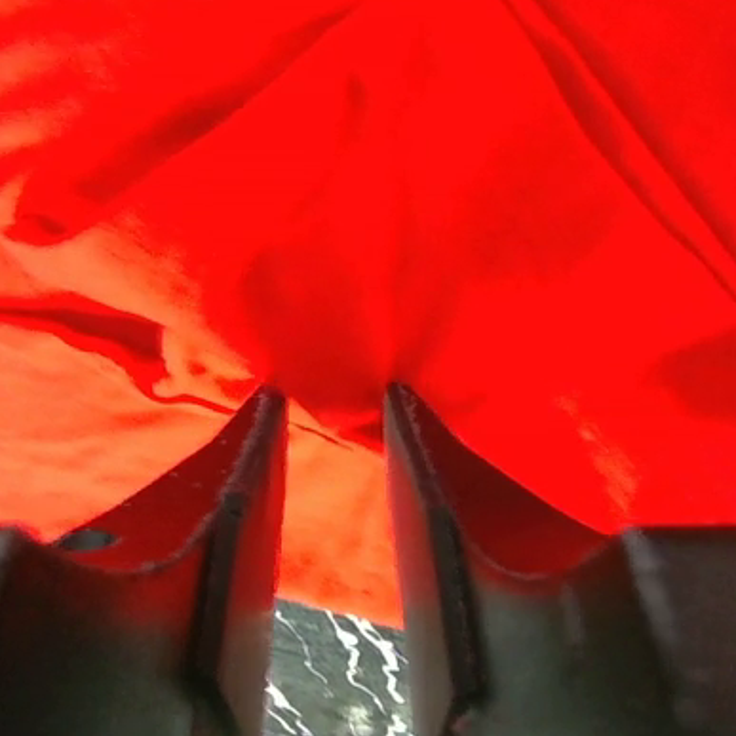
hand lateral shift for the red cloth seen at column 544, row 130 = right 3 cm
depth reading for the red cloth = 12 cm
